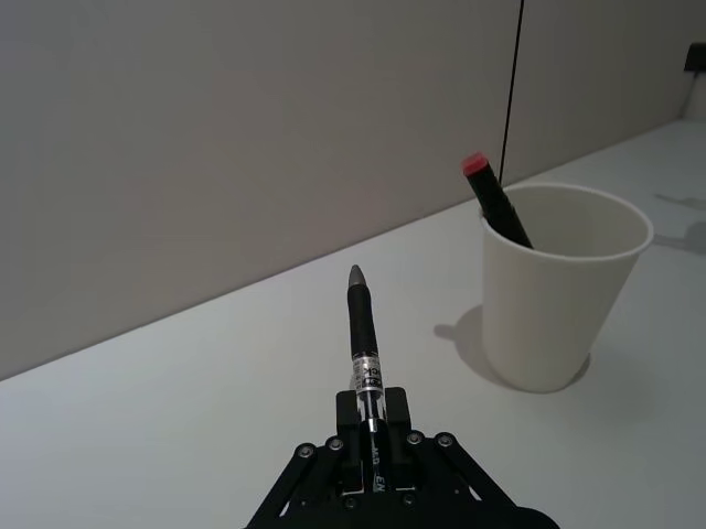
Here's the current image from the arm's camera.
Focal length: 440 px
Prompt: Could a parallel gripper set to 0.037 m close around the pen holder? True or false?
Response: False.

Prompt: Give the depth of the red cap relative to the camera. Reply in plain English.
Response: I'd say 0.223 m.

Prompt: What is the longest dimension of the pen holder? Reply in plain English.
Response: About 0.125 m.

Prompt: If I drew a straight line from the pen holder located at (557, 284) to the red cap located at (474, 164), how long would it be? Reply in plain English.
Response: Just about 0.074 m.

